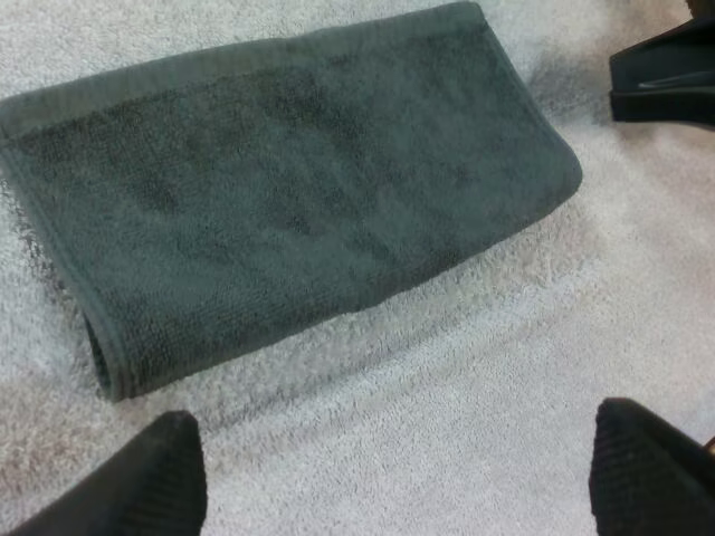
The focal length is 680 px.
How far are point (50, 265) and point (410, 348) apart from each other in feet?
0.566

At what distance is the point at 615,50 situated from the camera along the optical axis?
1.627ft

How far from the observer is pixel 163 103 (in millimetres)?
298

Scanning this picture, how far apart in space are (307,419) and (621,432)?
238 millimetres

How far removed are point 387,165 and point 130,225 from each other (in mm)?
139

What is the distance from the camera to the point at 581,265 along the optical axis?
430 millimetres

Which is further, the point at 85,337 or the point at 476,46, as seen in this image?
the point at 476,46

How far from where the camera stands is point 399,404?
0.341 metres

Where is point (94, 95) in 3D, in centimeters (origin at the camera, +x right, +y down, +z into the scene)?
(-11.5, -7.7, 28.5)

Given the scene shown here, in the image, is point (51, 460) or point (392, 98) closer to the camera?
point (51, 460)

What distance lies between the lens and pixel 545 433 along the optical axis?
1.273ft

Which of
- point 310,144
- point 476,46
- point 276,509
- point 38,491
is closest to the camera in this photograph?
point 38,491

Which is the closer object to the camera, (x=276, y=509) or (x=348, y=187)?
(x=276, y=509)

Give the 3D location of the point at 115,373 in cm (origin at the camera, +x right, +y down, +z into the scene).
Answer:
(-9.5, 3.5, 25.3)

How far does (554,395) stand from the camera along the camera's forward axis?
0.397 meters

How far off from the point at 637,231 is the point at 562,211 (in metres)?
0.069

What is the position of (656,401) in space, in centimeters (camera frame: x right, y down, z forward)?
(18.3, 7.8, 44.2)

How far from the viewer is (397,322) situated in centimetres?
35.1

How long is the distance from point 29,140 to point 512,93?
26.7 cm

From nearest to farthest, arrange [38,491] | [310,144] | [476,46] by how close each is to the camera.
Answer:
[38,491], [310,144], [476,46]

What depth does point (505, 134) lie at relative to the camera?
40.2 centimetres

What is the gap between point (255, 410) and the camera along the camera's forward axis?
0.302 m

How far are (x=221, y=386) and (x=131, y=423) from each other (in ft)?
0.130
